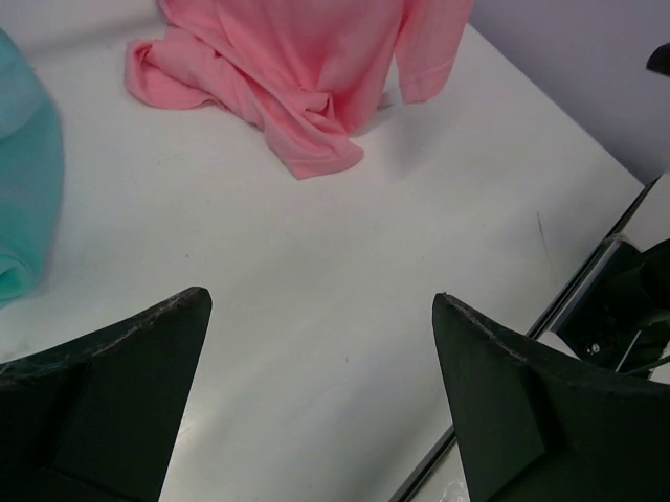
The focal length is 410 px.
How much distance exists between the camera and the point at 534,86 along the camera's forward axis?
65.9 cm

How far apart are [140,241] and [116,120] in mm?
146

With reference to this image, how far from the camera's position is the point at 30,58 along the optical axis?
435 mm

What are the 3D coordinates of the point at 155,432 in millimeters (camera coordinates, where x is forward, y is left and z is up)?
(109, 48, -47)

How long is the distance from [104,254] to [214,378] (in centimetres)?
15.0

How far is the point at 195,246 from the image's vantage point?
0.395m

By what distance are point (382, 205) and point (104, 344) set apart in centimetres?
40.3

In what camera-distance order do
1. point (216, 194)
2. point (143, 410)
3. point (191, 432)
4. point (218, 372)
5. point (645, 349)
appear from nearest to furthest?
point (143, 410)
point (191, 432)
point (218, 372)
point (216, 194)
point (645, 349)

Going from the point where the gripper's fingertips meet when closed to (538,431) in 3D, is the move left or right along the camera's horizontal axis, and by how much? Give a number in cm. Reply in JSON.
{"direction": "right", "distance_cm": 4.2}

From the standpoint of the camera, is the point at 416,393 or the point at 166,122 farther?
the point at 166,122

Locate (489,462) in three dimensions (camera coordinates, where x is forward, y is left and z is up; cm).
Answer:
(9.4, -3.6, -4.8)

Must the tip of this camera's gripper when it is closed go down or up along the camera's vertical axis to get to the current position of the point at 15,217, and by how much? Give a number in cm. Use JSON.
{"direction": "up", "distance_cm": 4.6}

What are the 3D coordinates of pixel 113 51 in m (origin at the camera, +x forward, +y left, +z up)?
(0.468, 0.255, 0.234)

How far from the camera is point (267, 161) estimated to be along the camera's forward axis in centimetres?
45.9

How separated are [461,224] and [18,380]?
1.556ft

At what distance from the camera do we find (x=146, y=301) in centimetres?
36.1

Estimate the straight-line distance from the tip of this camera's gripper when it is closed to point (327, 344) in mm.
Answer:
246

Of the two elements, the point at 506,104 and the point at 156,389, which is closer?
the point at 156,389

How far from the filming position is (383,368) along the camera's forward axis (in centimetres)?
39.0

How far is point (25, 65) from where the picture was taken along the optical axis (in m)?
0.409

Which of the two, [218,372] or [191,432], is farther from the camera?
[218,372]

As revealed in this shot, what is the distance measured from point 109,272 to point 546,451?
37.9 cm

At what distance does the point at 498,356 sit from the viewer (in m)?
0.088

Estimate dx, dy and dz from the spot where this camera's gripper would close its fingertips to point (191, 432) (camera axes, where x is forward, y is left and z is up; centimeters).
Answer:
(17.7, 10.9, -12.6)

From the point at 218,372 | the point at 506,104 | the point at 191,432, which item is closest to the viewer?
the point at 191,432

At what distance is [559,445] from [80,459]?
8.5cm

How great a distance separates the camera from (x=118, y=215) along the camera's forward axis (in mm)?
388
